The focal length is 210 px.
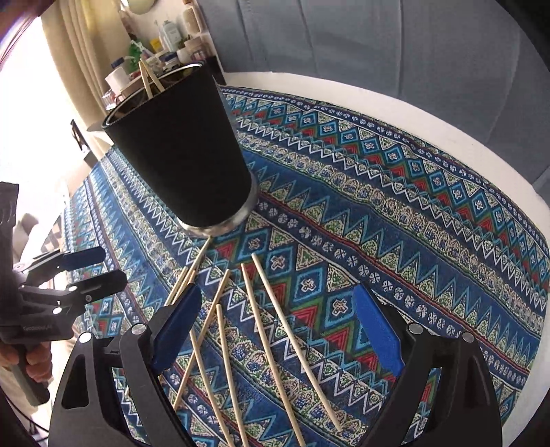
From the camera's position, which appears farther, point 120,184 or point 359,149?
point 120,184

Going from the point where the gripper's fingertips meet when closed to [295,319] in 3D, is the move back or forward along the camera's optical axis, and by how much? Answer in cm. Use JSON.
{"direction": "forward", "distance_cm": 4.8}

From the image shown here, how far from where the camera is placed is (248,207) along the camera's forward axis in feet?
0.799

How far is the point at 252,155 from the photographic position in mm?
295

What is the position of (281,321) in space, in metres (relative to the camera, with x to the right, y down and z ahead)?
(0.007, 0.082, 0.175)

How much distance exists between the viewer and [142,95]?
15.8 cm

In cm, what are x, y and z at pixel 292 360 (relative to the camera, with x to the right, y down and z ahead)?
(1.6, 11.4, 15.9)

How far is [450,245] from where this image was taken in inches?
6.81

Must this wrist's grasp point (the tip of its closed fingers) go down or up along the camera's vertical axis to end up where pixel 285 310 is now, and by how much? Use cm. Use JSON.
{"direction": "down", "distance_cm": 3.8}

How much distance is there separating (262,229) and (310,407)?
0.620 ft

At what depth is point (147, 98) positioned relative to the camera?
16.4 cm

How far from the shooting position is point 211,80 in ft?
0.445

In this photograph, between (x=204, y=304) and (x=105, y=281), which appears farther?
(x=204, y=304)

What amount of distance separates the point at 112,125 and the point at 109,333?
0.257 meters

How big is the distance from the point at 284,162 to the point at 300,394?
0.269 meters

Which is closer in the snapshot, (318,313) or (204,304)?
(318,313)

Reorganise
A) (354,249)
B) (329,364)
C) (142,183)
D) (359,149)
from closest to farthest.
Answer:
(329,364) < (354,249) < (359,149) < (142,183)

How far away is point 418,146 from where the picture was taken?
0.819 feet

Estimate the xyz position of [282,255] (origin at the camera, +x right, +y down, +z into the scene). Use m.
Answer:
(0.008, 0.027, 0.210)

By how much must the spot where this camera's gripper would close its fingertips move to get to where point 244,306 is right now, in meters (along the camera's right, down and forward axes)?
(-0.029, 0.038, 0.063)

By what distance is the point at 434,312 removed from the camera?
14.9cm

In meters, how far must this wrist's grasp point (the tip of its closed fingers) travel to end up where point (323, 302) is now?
0.073

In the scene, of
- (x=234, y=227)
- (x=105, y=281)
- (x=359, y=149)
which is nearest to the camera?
(x=105, y=281)

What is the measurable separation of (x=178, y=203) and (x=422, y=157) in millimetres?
321

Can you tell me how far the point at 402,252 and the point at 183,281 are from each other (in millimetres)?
234

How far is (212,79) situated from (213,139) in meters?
0.055

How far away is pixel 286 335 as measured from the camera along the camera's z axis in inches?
6.75
